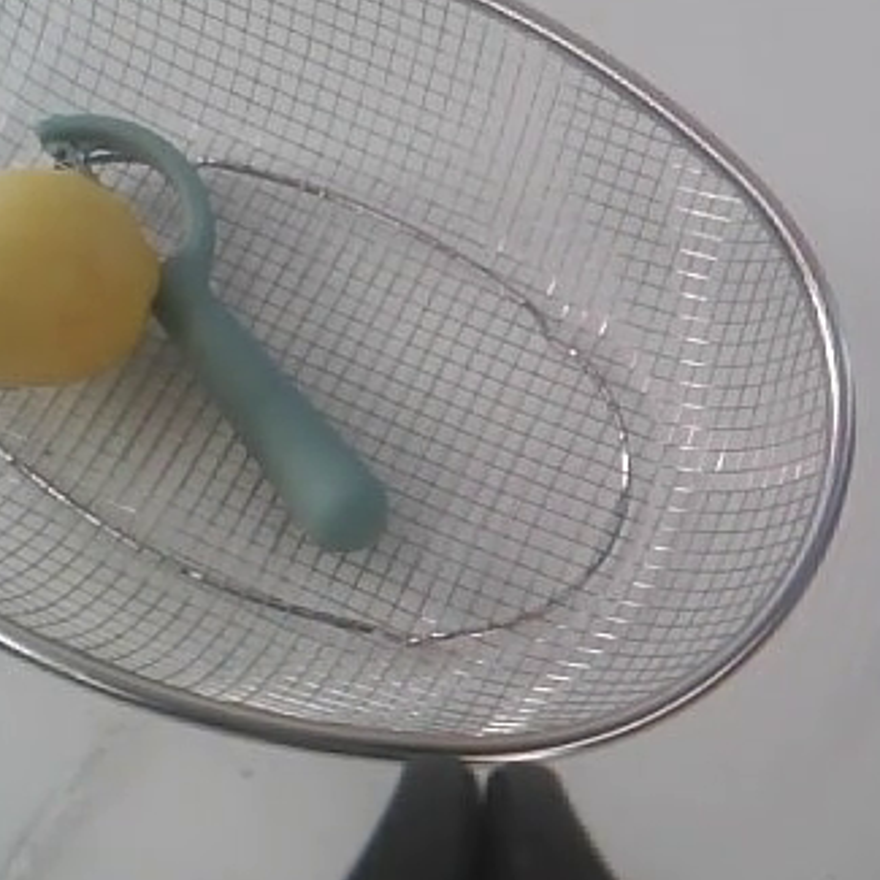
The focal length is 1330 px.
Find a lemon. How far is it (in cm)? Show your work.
Position in the image: (28, 269)
Opposite edges: (27, 169), (27, 383)
Apparent size = 383 - 169 = 214 px
Real size: about 5.5 cm
Depth = focal length * real size / apparent size = 1330 * 5.5 / 214 = 34.2 cm
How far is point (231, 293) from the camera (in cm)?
40.2
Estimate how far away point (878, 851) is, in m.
0.355
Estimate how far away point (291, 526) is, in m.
0.377
